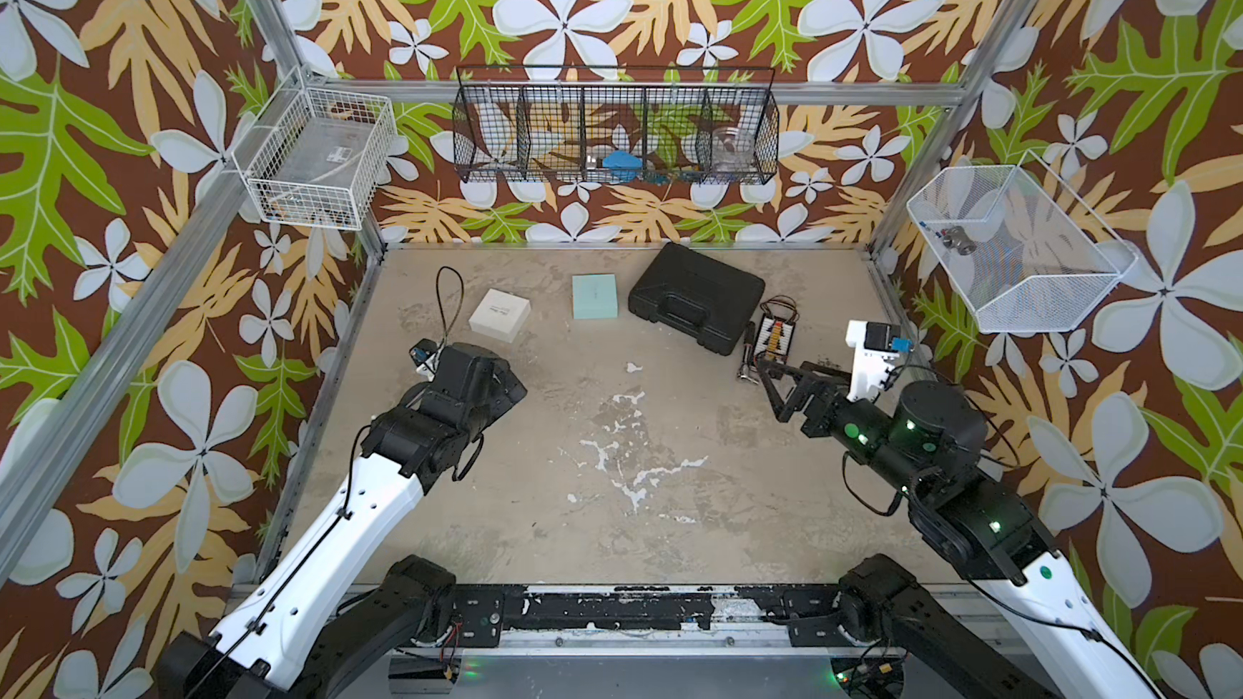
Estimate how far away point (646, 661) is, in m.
0.738
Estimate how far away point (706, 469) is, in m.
0.906
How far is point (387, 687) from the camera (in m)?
0.715
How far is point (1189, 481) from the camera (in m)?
0.585
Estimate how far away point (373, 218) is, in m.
1.211
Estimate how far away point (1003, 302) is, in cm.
69.8
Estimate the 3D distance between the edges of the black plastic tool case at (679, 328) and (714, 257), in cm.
17.8
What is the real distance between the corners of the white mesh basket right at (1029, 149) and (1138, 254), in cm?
24.5
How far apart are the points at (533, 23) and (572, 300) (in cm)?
51.2
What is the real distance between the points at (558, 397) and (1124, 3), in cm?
99.7
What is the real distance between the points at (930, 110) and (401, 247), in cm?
116.4
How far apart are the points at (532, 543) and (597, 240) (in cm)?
69.6
